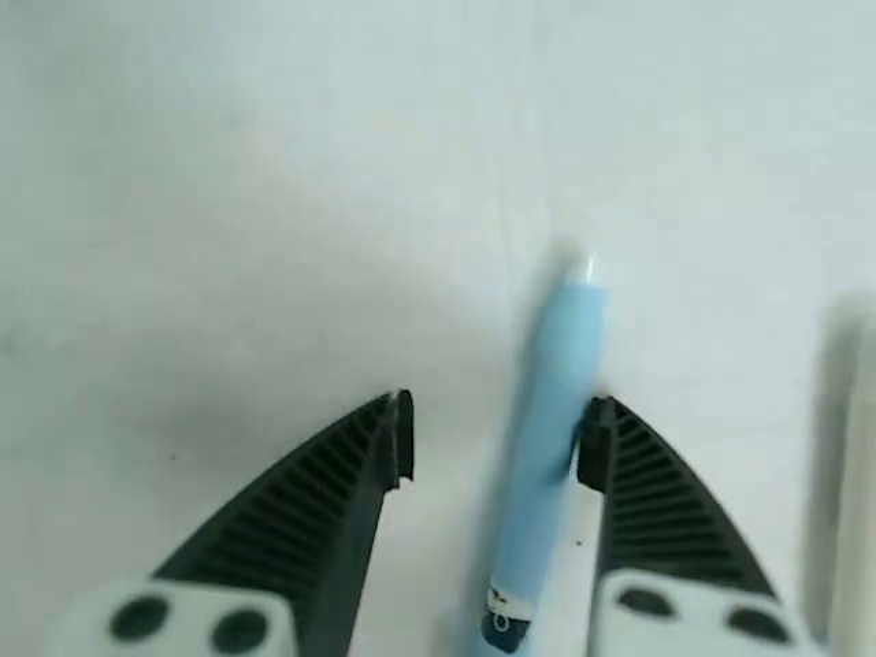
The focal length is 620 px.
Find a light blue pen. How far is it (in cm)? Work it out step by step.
Location: (567, 348)
Opposite edges: (515, 453), (570, 465)
Apparent span = √((570 - 515)² + (465 - 453)²) = 56 px
Actual span ≈ 1.2 cm
Distance from the camera = focal length × actual span / apparent span = 620 × 1.2 / 56 = 13.3 cm
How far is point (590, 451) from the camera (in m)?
0.12
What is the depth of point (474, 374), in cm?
13.0
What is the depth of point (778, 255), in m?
0.12
